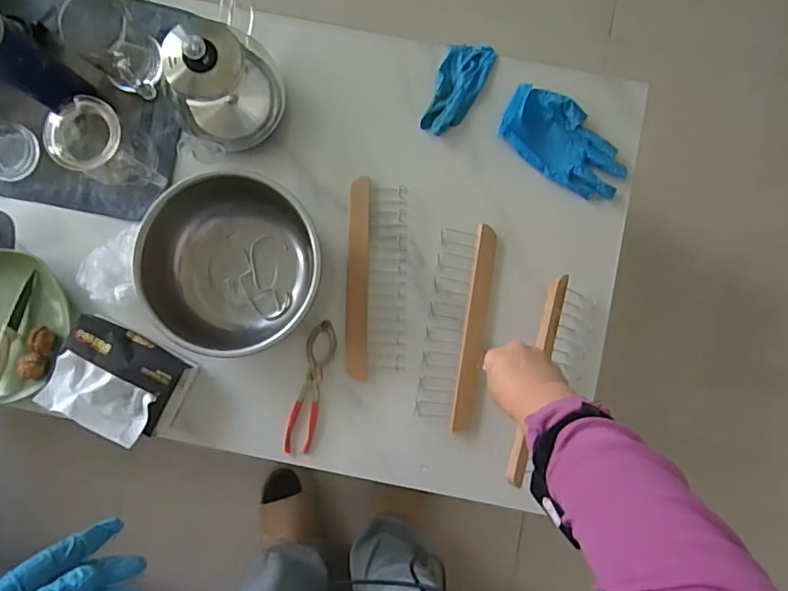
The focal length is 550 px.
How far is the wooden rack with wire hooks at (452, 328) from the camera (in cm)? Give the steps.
Endpoints: (481, 224), (451, 431)
True span ≈ 27.2 cm
Apparent span = √((481 - 451)² + (431 - 224)²) = 209 px
Depth = focal length × true span / apparent span = 550 × 27.2 / 209 = 71.6 cm
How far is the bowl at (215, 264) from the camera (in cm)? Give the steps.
Endpoints: (131, 264), (321, 264)
True span ≈ 24.3 cm
Apparent span = 321 - 131 = 190 px
Depth = focal length × true span / apparent span = 550 × 24.3 / 190 = 70.3 cm
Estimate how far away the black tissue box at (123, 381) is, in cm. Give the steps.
Endpoints: (58, 354), (164, 411)
True span ≈ 15.4 cm
Apparent span = √((164 - 58)² + (411 - 354)²) = 120 px
Depth = focal length × true span / apparent span = 550 × 15.4 / 120 = 70.6 cm
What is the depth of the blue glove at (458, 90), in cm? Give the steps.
Endpoints: (476, 45), (432, 134)
True span ≈ 13.6 cm
Apparent span = √((476 - 432)² + (134 - 45)²) = 99 px
Depth = focal length × true span / apparent span = 550 × 13.6 / 99 = 75.6 cm
